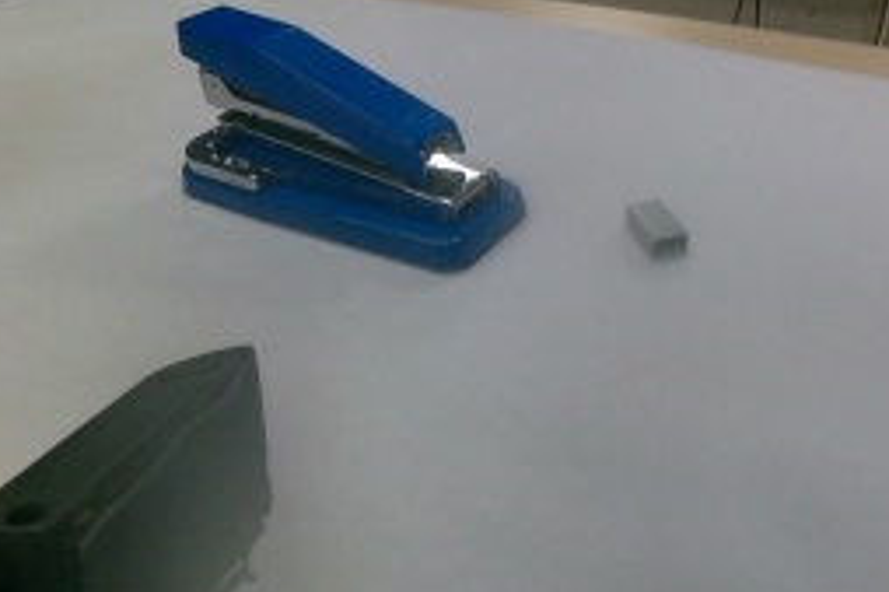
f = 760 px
- Looking from the camera, where would a wedge on the blue stapler stop it from drifting sideways into the small grey staple block at (656, 229), left or right?
- right
- If an object sitting exactly at the photo's centre swapped places with the small grey staple block at (656, 229), which way would that object move, right or left?
- right
